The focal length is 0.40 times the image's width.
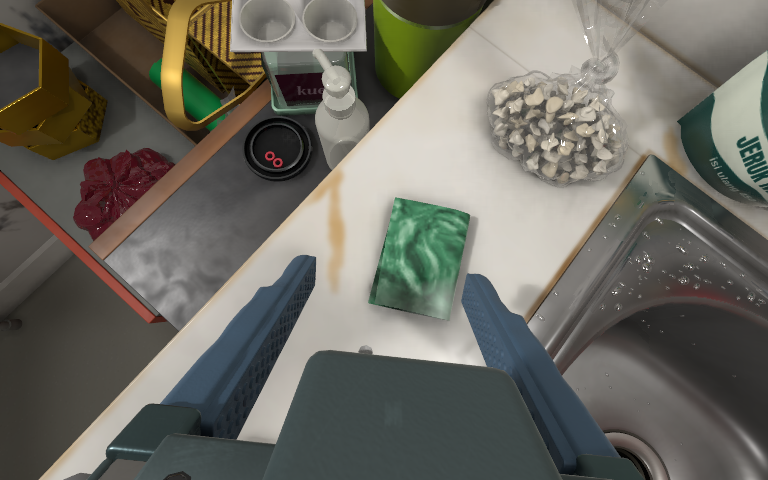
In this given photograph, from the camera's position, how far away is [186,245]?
1.073 feet

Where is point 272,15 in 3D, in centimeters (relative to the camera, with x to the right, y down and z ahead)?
(-10.2, -20.6, 29.4)

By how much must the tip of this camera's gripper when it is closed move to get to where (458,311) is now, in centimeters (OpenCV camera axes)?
(4.6, 2.6, 4.2)

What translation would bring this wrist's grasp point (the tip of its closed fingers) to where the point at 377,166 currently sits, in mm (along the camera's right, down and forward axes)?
(-8, -72, 58)

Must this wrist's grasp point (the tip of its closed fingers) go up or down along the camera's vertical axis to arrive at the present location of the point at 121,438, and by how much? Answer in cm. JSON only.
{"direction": "down", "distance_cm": 1.8}

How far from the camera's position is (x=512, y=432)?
1.48 inches

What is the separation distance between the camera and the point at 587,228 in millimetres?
224

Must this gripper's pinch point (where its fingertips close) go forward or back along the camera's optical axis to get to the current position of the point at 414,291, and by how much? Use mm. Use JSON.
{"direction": "forward", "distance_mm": 32}

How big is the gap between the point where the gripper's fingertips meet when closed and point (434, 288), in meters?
0.044

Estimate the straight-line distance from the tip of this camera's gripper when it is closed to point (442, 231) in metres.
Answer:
0.059

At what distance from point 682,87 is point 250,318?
0.343 m

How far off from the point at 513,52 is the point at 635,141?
11.3 centimetres

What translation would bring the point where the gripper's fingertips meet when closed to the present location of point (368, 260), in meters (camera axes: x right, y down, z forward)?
(-0.013, -0.007, 0.045)

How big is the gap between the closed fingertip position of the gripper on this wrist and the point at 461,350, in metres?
0.078

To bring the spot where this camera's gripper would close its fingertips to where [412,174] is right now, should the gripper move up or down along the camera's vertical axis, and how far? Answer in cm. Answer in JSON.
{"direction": "up", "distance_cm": 6.7}

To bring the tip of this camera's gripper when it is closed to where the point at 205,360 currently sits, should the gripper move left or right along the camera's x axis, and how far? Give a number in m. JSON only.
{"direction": "left", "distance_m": 0.051}

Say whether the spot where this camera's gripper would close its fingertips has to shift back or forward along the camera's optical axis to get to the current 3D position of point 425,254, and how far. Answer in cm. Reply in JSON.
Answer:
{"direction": "forward", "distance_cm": 3.7}

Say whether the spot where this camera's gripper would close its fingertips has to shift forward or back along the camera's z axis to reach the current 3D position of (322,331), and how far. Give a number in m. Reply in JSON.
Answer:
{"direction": "forward", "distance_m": 0.036}

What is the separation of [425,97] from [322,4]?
0.477 ft

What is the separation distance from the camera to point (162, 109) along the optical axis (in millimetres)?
613
